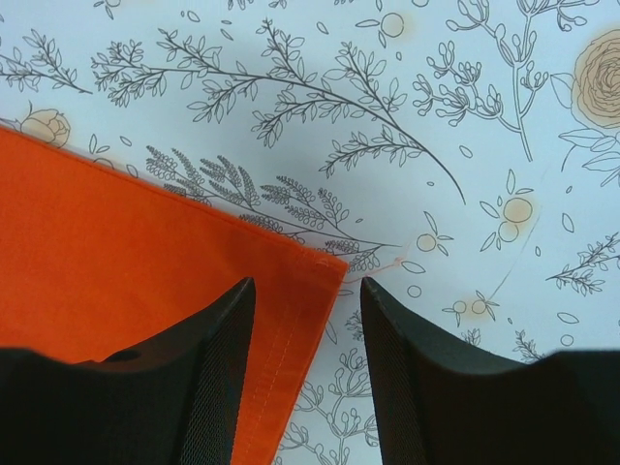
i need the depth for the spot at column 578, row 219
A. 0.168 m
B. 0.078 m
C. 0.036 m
A. 0.168 m
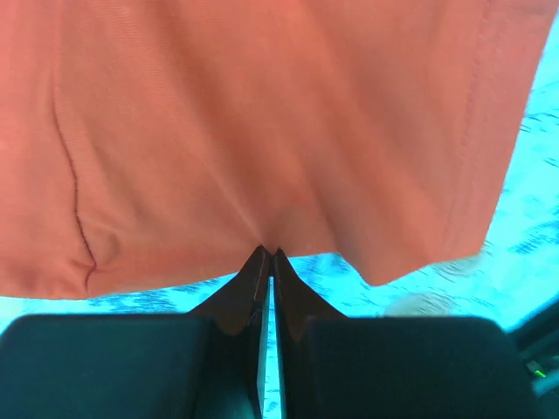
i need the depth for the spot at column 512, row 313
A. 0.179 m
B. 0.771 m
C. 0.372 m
A. 0.179 m
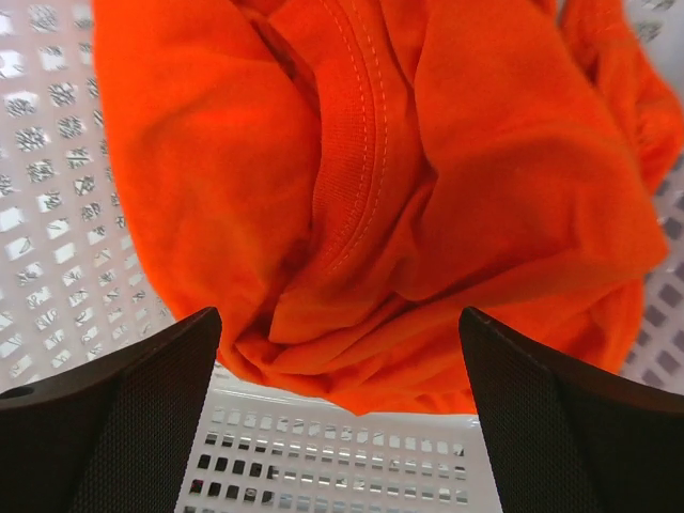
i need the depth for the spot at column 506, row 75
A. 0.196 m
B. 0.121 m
B. 0.121 m
